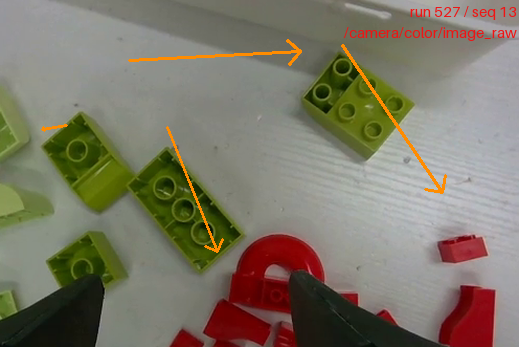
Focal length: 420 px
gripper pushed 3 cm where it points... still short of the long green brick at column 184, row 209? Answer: Yes
